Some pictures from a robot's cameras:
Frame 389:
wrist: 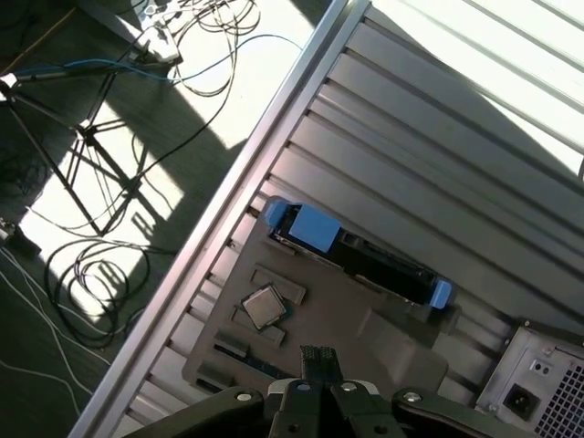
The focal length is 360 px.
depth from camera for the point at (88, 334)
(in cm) Its depth is about 119.7 centimetres.
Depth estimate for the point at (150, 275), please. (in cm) The depth is 120.6 centimetres.
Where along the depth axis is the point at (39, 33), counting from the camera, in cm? 119.4 centimetres, roughly.
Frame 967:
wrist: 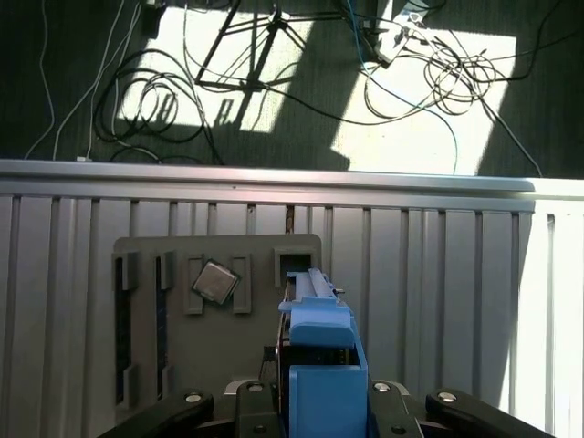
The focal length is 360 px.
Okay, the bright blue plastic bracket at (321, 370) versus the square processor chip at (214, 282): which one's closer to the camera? The bright blue plastic bracket, it seems.
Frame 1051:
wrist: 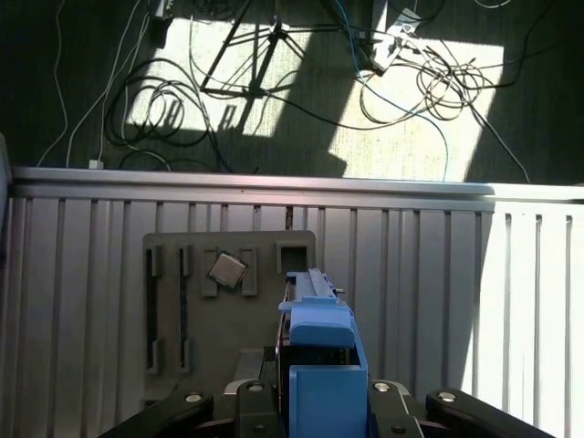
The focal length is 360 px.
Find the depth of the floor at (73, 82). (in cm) I'd say 128.1 centimetres.
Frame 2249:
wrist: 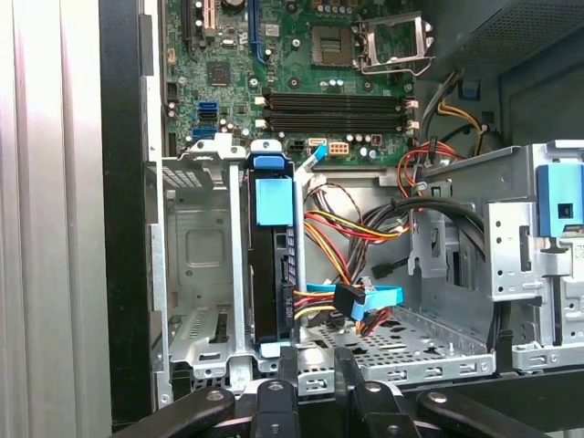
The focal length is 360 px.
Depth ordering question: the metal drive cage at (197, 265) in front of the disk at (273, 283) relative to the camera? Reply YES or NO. NO
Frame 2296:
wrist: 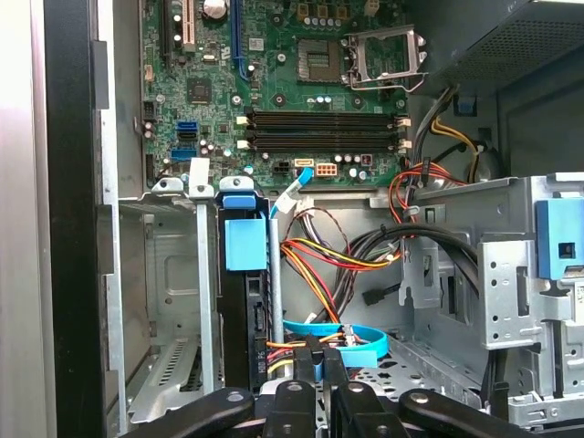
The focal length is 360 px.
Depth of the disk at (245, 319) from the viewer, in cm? It's roughly 18.8 centimetres from the lens.
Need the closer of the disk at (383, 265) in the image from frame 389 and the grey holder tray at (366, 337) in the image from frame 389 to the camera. The disk is closer.
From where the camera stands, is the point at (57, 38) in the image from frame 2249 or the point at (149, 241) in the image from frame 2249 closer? It looks like the point at (149, 241) in the image from frame 2249 is nearer.
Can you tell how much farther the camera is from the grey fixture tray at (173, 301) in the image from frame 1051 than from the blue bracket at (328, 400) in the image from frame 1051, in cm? Close to 32.3 centimetres.
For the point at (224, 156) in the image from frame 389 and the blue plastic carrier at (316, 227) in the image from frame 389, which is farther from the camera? the point at (224, 156) in the image from frame 389
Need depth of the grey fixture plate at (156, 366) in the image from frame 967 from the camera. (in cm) That's 33.7 centimetres.
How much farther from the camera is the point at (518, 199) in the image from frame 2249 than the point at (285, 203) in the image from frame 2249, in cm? Roughly 3.2 centimetres farther from the camera.
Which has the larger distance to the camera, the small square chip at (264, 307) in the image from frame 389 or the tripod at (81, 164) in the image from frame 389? The tripod, it's more distant.
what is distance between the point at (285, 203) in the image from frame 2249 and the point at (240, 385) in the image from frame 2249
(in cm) That's roughly 10.3 centimetres.
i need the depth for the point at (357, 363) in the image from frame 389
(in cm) It's about 36.5 centimetres away.
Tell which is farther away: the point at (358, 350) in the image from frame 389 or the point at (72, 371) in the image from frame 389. Farther: the point at (72, 371) in the image from frame 389
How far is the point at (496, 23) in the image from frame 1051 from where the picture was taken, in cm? Somewhere near 132.6 centimetres.
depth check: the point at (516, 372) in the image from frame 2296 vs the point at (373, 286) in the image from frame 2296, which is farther The point at (373, 286) in the image from frame 2296.
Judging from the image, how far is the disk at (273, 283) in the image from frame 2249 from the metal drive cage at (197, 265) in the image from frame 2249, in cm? ~15.8 centimetres
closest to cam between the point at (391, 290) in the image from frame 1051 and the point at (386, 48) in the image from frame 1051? The point at (391, 290) in the image from frame 1051, I think.
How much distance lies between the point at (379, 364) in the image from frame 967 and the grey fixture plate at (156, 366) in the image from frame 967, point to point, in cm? Looks like 22.0 centimetres.
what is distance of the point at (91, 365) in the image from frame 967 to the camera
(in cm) Around 36.1 centimetres.
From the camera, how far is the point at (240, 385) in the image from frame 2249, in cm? Looks like 19.8 centimetres.
